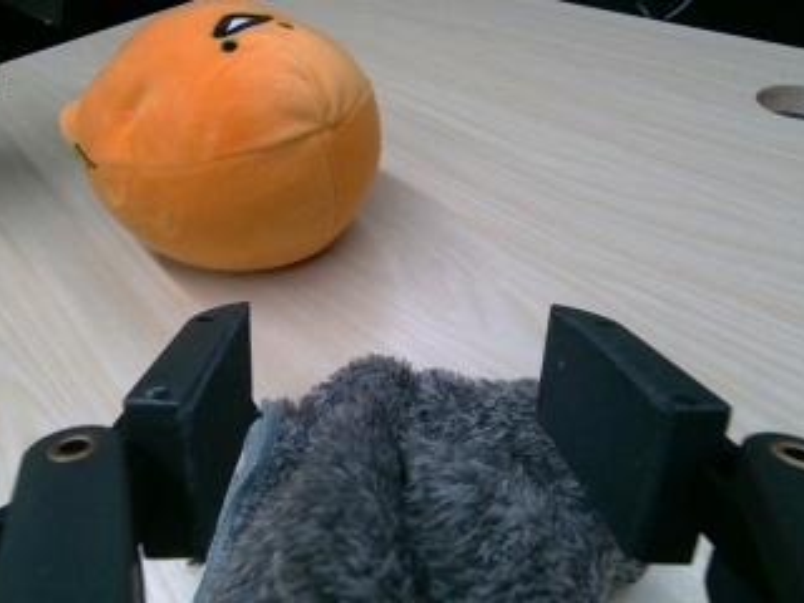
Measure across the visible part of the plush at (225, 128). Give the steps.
Real size ≈ 11.7 cm
Opposite edges: (132, 35), (335, 238)
Apparent size = sqrt((335 - 132)^2 + (238 - 35)^2) = 287 px
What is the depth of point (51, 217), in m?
0.318
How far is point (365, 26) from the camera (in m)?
0.500
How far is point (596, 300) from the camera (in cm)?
23.2
